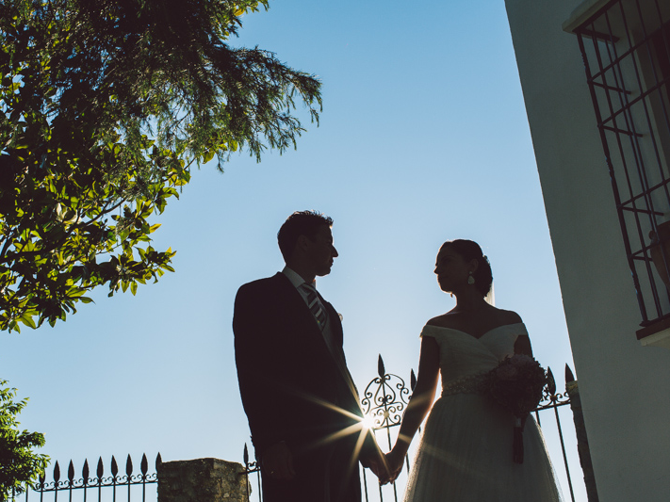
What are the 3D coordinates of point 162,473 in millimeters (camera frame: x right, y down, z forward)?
(-1914, 2467, 7275)

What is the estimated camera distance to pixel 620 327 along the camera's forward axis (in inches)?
159

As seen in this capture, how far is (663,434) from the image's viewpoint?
12.2 feet

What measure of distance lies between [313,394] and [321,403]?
57mm

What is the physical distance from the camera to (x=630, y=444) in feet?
12.7

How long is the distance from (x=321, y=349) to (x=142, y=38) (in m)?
2.29

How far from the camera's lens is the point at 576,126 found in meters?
4.51

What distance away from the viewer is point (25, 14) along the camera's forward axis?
431 cm

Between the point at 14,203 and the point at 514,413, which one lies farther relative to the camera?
the point at 14,203

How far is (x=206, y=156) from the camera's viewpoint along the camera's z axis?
5.17m

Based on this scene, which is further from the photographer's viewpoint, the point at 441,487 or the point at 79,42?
the point at 79,42

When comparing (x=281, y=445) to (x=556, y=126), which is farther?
(x=556, y=126)

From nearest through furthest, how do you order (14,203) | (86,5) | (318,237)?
1. (318,237)
2. (86,5)
3. (14,203)

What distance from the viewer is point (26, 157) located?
5.15 m

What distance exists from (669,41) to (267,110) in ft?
8.51

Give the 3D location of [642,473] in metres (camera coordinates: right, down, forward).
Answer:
(1.67, 1.22, 3.80)

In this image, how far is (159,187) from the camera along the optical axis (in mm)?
6461

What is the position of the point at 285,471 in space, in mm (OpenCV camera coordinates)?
(-217, 948, 2863)

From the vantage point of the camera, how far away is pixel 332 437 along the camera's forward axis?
3.01 metres

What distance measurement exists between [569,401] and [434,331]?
2479 millimetres

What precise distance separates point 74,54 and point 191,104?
3.29 feet

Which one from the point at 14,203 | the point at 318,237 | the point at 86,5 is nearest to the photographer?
the point at 318,237

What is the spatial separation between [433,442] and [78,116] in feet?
9.84
